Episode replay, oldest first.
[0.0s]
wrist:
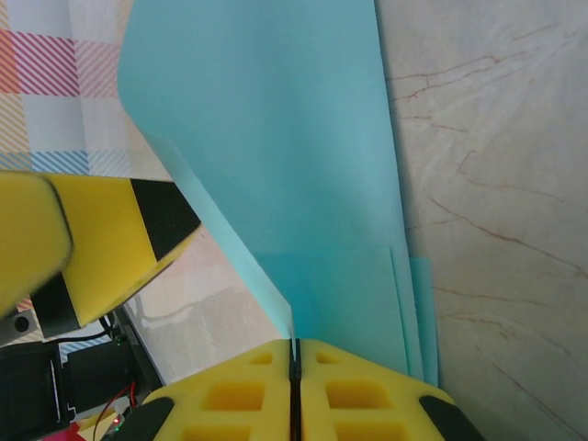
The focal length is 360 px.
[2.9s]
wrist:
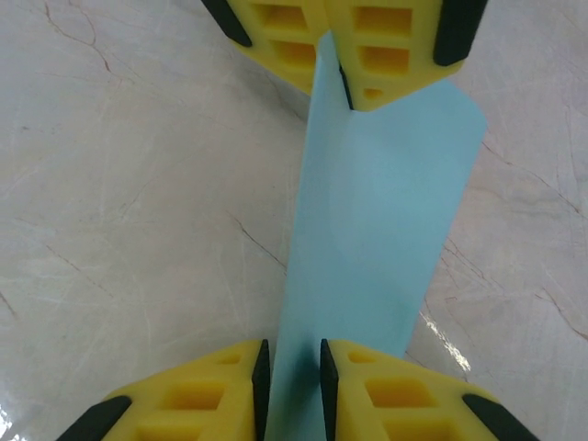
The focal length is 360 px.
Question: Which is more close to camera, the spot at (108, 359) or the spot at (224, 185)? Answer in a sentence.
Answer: The spot at (108, 359) is in front.

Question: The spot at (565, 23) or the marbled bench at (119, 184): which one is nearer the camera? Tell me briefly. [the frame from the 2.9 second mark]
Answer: Looks like the marbled bench at (119, 184).

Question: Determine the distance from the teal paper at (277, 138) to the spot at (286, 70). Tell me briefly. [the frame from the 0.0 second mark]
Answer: Looks like 1.7 cm.

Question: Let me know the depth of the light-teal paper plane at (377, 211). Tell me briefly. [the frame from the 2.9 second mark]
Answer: Estimated at 12.8 cm.

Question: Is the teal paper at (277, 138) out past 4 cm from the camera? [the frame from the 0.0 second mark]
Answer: Yes.

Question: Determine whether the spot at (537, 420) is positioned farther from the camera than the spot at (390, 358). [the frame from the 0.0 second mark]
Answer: No.

